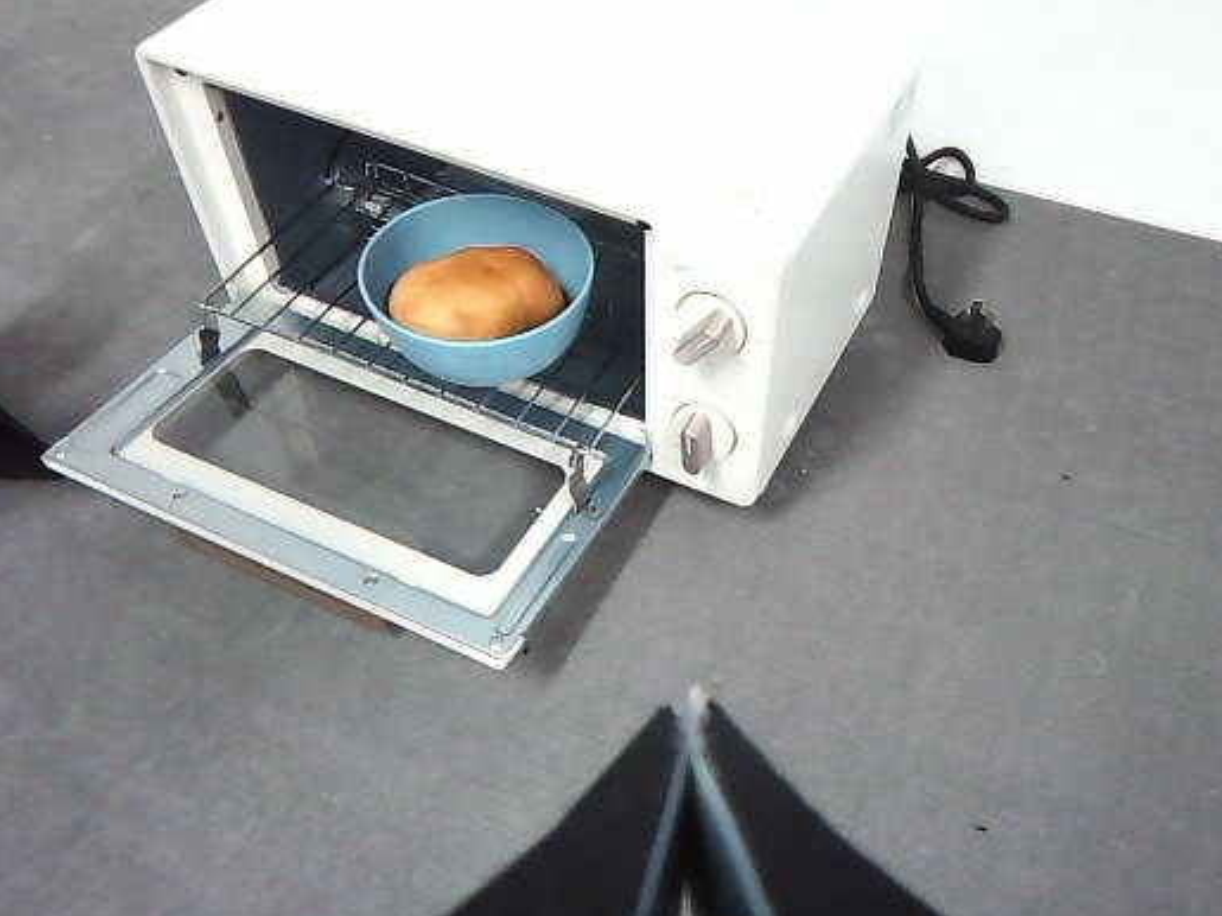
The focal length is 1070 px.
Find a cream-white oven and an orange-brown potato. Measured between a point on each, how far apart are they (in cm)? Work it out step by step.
Cream-white oven: pixel (606, 136), depth ≈ 50.6 cm
Orange-brown potato: pixel (478, 295), depth ≈ 53.2 cm
Difference across the image ≈ 9.6 cm
Depth difference = 53.2 − 50.6 = 2.6 cm
Total distance = √(difference across the image² + depth difference²) = √(9.6² + 2.6²) = 9.9 cm
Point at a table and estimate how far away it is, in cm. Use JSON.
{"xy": [1061, 601], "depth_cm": 60.4}
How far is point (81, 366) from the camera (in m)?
0.681
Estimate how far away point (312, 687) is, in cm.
55.0
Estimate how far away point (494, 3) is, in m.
0.578
